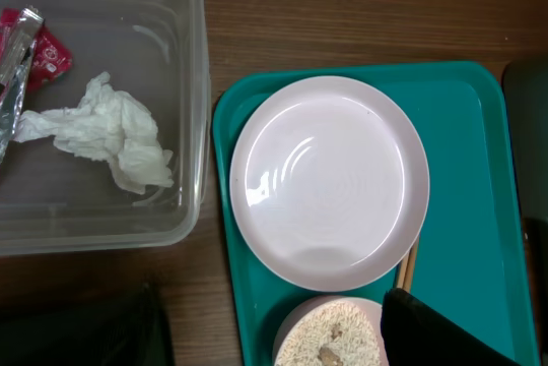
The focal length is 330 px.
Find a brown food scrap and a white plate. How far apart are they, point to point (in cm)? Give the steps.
Brown food scrap: pixel (324, 351), depth ≈ 28.4 cm
White plate: pixel (331, 171), depth ≈ 30.2 cm
Offset in the image plane ≈ 15.7 cm
Depth offset = 30.2 - 28.4 = 1.8 cm
Straight-line distance = √(offset in the image plane² + depth offset²) = √(15.7² + 1.8²) = 15.8 cm
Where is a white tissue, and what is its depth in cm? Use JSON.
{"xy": [105, 130], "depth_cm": 22.6}
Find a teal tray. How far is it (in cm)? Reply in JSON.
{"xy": [470, 283], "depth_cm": 34.2}
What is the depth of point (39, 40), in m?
0.224
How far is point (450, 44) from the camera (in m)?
0.348
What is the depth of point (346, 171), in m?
0.306
